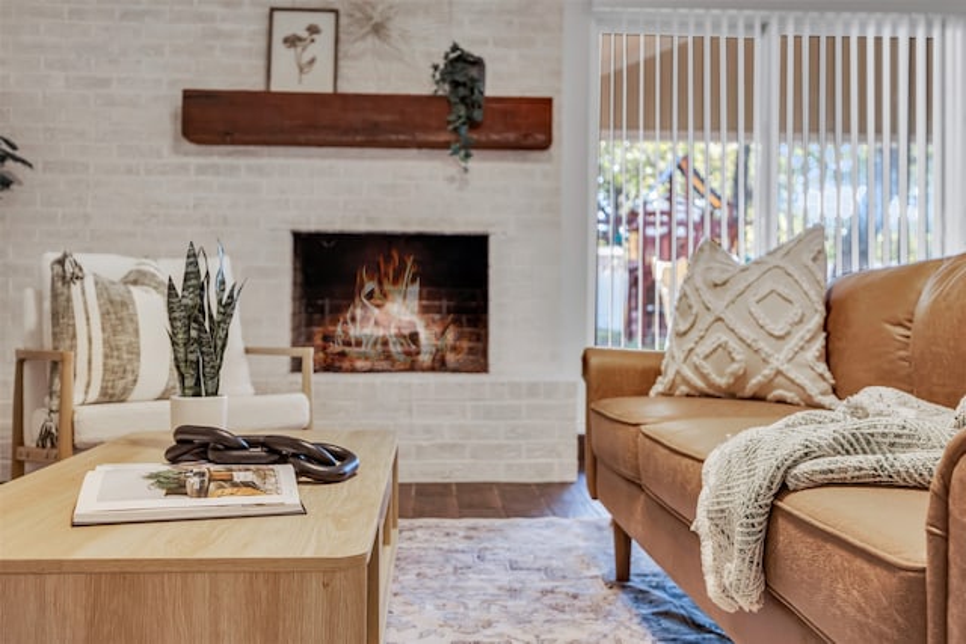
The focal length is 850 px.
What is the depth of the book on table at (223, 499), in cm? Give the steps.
Edge pixels: (76, 498), (298, 486)
Actual size ≈ 32.8 cm
Size in pixels = √((298 − 76)² + (498 − 486)²) = 222 px
Distance from the camera = focal length × actual size / size in pixels = 850 × 32.8 / 222 = 125.6 cm
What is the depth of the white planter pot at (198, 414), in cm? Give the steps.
Edge pixels: (169, 412), (228, 412)
Actual size ≈ 13.3 cm
Size in pixels = 228 − 169 = 59 px
Distance from the camera = focal length × actual size / size in pixels = 850 × 13.3 / 59 = 191.6 cm
